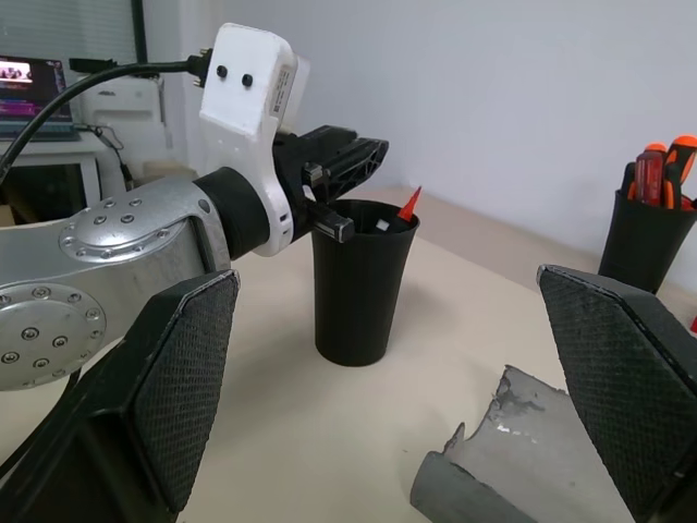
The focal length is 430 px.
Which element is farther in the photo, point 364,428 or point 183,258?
point 364,428

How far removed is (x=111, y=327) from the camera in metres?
0.175

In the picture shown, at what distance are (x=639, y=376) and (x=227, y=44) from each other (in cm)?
20.1

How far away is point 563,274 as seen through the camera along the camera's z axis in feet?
0.311

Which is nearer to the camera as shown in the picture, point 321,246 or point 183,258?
point 183,258

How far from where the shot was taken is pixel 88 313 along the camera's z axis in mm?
166

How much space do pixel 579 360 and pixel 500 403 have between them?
0.768 feet

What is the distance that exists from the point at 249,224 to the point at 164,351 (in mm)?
153

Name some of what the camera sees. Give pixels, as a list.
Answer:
- red marker [408, 204]

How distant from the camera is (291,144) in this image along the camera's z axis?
9.04 inches

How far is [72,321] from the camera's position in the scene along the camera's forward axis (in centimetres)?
16.3

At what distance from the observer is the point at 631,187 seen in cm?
45.1

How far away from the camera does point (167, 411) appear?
0.217 feet

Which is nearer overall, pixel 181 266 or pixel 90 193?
pixel 181 266

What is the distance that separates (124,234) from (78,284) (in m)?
0.026

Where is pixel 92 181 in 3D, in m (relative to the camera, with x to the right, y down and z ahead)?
(-0.724, -0.223, 1.236)

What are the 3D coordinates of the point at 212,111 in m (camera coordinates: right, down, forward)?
(-0.063, -0.071, 0.208)

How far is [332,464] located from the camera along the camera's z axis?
246mm
